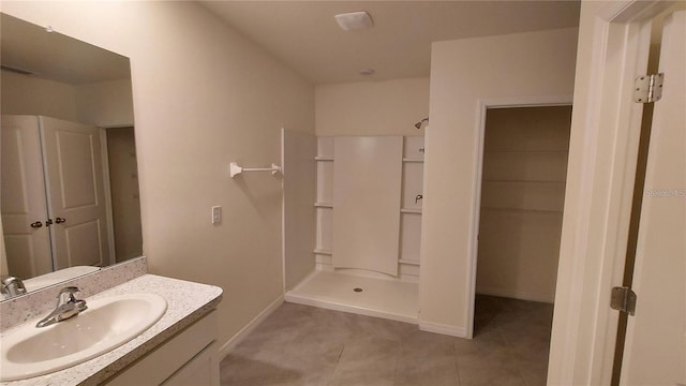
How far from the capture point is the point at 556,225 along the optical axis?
9.70 ft

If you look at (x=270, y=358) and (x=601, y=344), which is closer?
(x=601, y=344)

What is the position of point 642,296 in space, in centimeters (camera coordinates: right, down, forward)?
(93, 32, 91)

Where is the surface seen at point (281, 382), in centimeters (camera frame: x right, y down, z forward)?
(-41, 125, 194)

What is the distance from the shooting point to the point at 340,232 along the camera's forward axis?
3.64 metres

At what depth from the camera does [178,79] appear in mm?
1707

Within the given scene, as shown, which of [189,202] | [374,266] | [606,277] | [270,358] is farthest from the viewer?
[374,266]

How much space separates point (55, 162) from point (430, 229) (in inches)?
91.5

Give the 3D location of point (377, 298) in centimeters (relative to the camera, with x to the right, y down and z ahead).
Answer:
(36, 110, 306)

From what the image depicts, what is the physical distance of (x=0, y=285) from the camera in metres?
1.06

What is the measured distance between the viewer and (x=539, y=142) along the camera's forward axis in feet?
9.55

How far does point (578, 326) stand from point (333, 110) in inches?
121

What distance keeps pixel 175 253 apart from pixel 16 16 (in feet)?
4.03

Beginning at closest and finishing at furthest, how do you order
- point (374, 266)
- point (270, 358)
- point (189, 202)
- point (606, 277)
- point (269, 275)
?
1. point (606, 277)
2. point (189, 202)
3. point (270, 358)
4. point (269, 275)
5. point (374, 266)

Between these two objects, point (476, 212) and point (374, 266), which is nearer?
point (476, 212)

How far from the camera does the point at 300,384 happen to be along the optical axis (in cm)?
192

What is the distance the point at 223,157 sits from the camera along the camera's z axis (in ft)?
6.79

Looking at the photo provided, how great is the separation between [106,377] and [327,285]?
258 cm

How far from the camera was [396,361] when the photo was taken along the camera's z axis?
2160 millimetres

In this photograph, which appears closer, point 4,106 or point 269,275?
point 4,106

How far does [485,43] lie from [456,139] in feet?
2.39

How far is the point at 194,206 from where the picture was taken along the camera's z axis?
185 centimetres

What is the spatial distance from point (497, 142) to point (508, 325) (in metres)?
1.77
